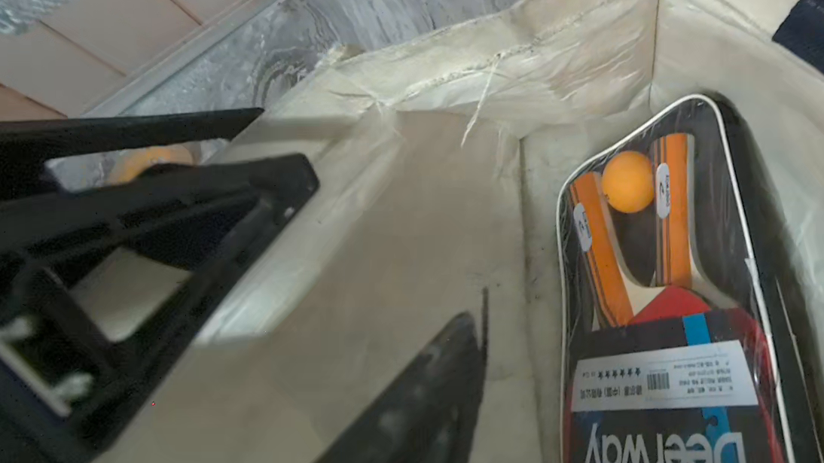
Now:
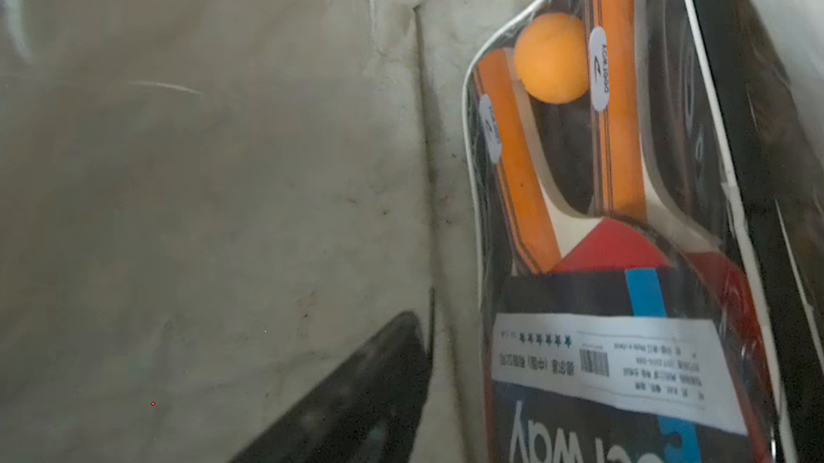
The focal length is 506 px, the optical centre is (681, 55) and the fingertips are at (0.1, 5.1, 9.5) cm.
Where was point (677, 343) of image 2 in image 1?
[716, 358]
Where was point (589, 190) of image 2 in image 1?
[652, 269]
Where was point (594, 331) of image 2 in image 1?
[659, 360]
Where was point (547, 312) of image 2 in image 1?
[622, 353]
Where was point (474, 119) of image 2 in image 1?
[567, 221]
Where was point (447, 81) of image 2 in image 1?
[541, 193]
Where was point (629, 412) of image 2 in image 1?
[682, 410]
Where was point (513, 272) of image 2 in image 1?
[594, 328]
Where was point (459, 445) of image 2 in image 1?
out of view
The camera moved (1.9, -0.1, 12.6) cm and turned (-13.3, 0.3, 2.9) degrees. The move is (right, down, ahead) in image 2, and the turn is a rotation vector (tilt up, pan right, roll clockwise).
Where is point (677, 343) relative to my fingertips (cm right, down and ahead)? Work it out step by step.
Same point in image 1: (716, 358)
Lens distortion: small, but non-square pixels can throw off triangulation
Depth by eye ≈ 13.7 cm
Right of the camera ≈ -0.1 cm
Down from the camera ≈ 7.3 cm
Offset = (right, down, depth) - fingertips = (-0.1, 7.3, 13.7) - (0.1, 5.1, 9.5) = (-0.2, 2.2, 4.2) cm
Would the fingertips close on that exact spot? no
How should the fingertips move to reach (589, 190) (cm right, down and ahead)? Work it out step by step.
Same point in image 1: (652, 269)
Lens distortion: small
Without the rotation = (652, 269) rotated by (13.3, -0.3, -2.9) degrees = (659, 142)
Shift in x = 659 - 589 = 70 px
Pixels from centre = 659 - 681 = -22 px
Depth = (focal length · move right - pixels from centre · move ahead) / shift = (506 · 1.9 - (-22) · 12.6) / 70 = (961.4 - (-277.2)) / 70 = 1238.6 / 70 = 17.7 cm
Right of the camera ≈ -3.2 cm
Down from the camera ≈ 4.4 cm
Offset = (right, down, depth) - fingertips = (-3.2, 4.4, 17.7) - (0.1, 5.1, 9.5) = (-3.3, -0.7, 8.2) cm
Would the fingertips close on that exact spot? no
